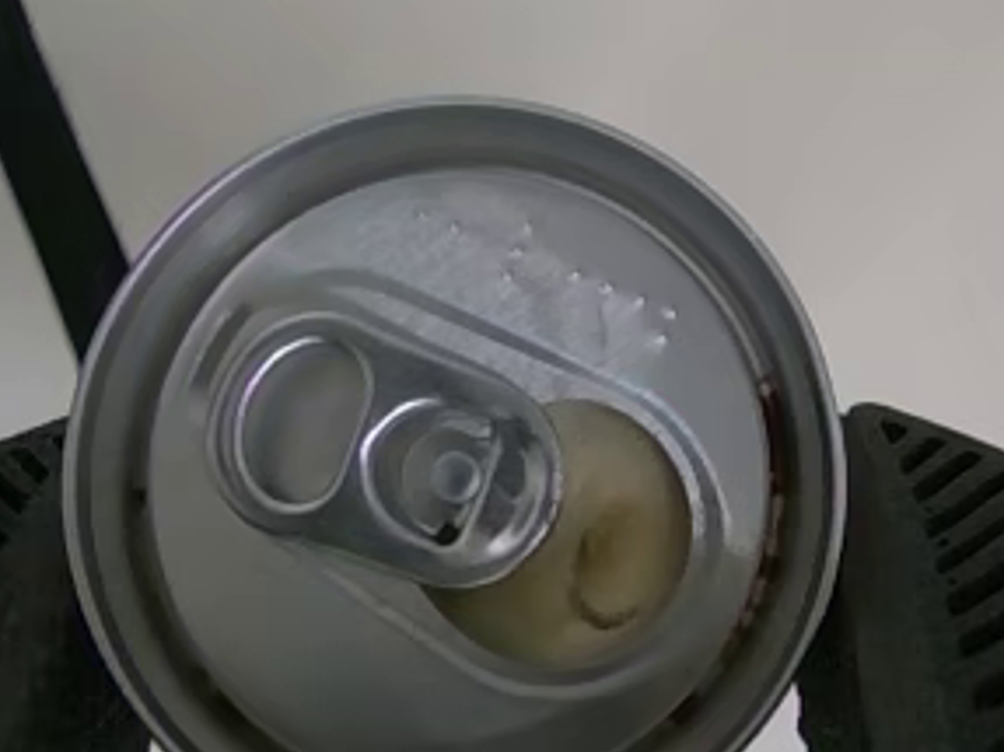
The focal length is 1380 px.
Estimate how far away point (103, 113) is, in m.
0.316
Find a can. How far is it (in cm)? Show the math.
Location: (453, 344)
Edges: (64, 489), (841, 489)
Span in the image = 841 - 64 = 777 px
Physical span ≈ 5.5 cm
Depth = focal length * physical span / span in the image = 1380 * 5.5 / 777 = 9.8 cm
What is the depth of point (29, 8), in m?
0.319
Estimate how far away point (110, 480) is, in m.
0.097
